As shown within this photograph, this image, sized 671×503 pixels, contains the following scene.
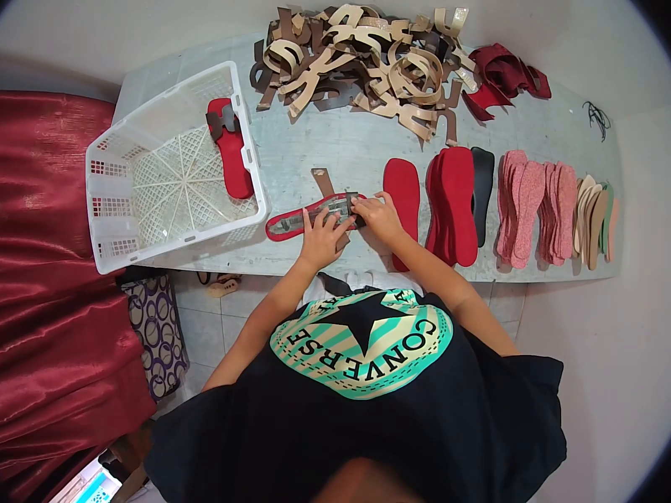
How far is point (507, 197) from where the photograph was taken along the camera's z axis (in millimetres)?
513

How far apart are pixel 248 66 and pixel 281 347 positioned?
66.7 centimetres

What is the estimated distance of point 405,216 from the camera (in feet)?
1.793

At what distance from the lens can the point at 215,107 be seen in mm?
464

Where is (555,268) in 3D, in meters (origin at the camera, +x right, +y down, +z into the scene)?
(0.650, 0.052, 0.552)

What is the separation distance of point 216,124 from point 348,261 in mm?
428

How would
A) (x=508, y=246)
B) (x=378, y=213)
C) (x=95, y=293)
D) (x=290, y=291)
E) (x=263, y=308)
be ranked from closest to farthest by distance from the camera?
(x=263, y=308), (x=290, y=291), (x=378, y=213), (x=508, y=246), (x=95, y=293)

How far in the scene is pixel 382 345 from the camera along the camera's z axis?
0.747ft

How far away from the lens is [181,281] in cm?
134.4

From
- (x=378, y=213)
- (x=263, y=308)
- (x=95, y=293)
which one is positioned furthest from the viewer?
(x=95, y=293)

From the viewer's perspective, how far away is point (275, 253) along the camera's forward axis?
0.570 meters

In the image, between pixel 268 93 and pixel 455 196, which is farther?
pixel 268 93

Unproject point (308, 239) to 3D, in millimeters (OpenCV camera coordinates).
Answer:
(-56, -25, 525)

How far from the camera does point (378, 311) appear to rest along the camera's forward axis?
263mm

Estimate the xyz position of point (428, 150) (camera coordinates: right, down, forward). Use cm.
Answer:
(22.4, -23.8, 55.2)

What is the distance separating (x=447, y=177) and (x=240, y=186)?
16.92 inches

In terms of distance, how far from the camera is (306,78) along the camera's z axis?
501 mm

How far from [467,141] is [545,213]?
0.961ft

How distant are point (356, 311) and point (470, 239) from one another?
1.073 ft

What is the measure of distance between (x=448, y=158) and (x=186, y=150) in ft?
2.055

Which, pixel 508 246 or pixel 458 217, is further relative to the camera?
pixel 508 246

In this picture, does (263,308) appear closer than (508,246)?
Yes

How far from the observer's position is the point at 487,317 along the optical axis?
0.293 meters
